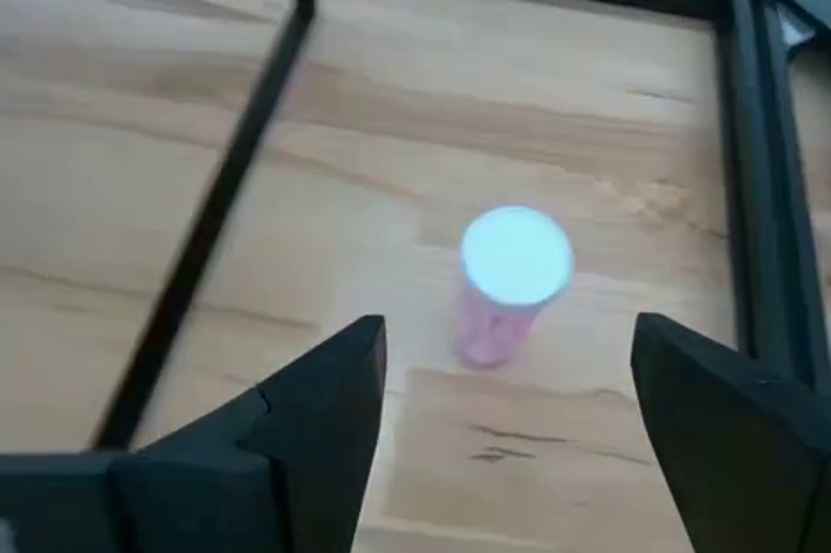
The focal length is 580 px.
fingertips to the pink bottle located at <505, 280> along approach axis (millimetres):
26
